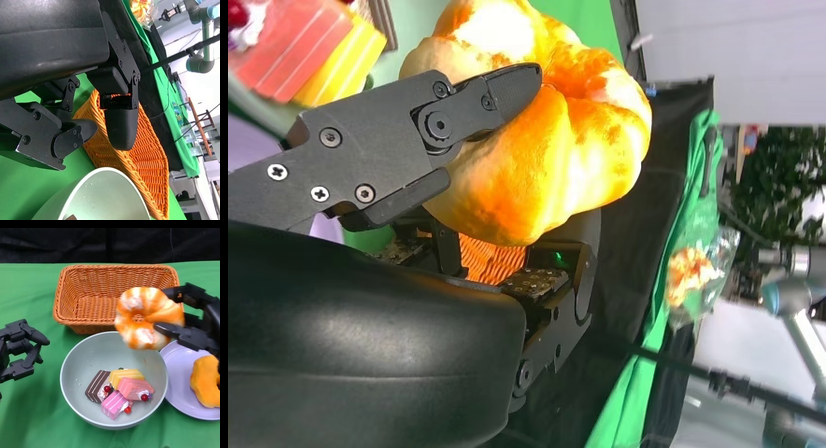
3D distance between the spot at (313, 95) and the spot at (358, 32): 47 millimetres
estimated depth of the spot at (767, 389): 617 millimetres
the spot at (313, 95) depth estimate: 220 millimetres
